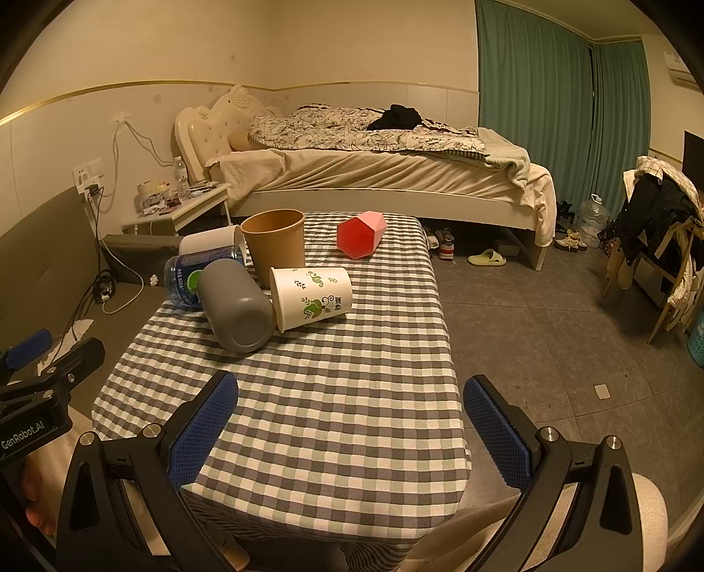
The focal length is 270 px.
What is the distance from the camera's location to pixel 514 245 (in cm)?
148.1

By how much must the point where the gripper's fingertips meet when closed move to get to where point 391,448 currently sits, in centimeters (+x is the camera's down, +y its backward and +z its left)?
(8.2, -5.7, -3.0)

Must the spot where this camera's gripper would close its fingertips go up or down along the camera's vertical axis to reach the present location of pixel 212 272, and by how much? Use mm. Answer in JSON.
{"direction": "up", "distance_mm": 63}

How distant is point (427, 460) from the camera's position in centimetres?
17.5

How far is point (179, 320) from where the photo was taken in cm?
30.9

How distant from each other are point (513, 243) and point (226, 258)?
1751 mm

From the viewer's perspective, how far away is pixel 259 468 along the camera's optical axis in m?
0.169

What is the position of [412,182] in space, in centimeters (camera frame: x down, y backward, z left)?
(-55.0, -121.9, -29.8)

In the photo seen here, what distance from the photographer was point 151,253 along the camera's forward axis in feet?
2.342

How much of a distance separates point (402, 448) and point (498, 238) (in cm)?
178.7

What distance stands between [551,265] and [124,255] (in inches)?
88.43

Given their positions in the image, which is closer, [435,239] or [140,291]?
[140,291]

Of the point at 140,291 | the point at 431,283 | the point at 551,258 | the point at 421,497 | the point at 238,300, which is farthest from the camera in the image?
the point at 551,258

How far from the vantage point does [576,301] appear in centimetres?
111.7

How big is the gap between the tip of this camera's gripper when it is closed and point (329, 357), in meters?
0.141

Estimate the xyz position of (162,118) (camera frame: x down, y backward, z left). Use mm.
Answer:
(-969, -966, 1032)

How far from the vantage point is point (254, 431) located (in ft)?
0.646

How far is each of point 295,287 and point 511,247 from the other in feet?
5.345

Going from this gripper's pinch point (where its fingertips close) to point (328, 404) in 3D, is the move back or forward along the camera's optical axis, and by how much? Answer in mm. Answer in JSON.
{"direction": "forward", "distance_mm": 92}

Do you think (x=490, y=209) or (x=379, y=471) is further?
(x=490, y=209)

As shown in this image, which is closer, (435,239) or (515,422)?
(515,422)

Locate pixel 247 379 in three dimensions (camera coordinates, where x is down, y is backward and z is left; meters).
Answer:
(0.081, -0.242, 0.102)

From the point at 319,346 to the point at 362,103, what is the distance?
2.734m

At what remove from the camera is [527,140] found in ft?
6.867

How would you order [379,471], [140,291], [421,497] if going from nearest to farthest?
[421,497], [379,471], [140,291]

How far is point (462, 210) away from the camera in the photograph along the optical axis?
1226 mm

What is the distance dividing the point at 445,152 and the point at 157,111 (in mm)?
1523
